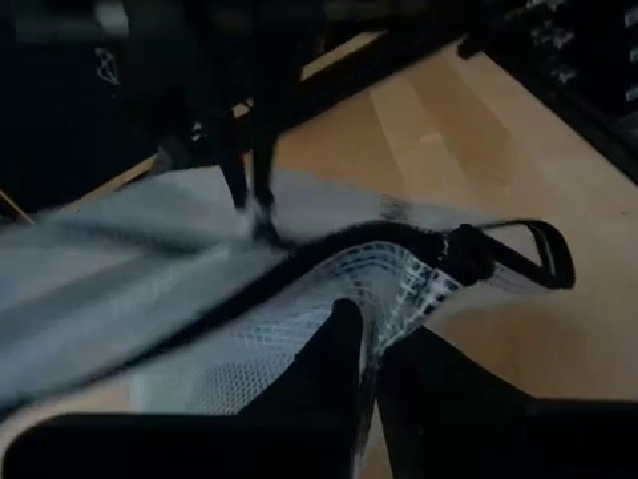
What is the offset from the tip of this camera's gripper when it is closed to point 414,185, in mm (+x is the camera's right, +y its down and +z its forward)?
(65, -62, 230)

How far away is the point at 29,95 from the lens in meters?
1.149

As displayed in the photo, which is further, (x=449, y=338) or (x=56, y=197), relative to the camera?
(x=56, y=197)

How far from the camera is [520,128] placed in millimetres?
322

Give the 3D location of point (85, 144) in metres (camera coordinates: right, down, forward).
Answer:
(-0.677, -0.275, 1.239)

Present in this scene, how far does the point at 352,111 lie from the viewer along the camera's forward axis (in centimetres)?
48.3

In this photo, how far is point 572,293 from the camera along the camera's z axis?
0.216 m

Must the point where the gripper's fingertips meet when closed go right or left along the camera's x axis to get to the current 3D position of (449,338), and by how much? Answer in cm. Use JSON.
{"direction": "right", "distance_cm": 6.1}

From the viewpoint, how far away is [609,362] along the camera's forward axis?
0.187 m

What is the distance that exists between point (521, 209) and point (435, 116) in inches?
6.17

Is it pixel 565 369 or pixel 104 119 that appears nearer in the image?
pixel 565 369

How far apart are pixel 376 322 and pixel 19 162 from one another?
5.071 feet

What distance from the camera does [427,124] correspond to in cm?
39.0

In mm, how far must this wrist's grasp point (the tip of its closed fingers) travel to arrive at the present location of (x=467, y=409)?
55

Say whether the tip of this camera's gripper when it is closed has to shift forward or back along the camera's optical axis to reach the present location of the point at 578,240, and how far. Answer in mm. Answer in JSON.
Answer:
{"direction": "forward", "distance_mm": 125}

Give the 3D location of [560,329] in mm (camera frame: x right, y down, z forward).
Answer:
(117, 43, 207)

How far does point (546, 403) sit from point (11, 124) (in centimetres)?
151.9

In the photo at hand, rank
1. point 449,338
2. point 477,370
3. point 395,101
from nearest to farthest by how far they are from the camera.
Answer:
point 477,370, point 449,338, point 395,101

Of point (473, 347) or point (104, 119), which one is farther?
point (104, 119)

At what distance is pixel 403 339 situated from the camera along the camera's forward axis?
0.079 metres

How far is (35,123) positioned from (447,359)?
4.742 feet

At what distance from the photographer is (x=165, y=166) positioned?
598 mm

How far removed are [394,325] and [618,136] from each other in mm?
264

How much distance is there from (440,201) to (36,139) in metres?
1.326

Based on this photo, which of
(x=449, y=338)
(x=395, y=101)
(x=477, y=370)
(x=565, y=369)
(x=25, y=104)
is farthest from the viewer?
(x=25, y=104)

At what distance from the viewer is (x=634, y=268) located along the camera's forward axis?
209 mm

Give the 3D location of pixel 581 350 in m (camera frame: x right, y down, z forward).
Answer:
(0.120, 0.051, 0.196)
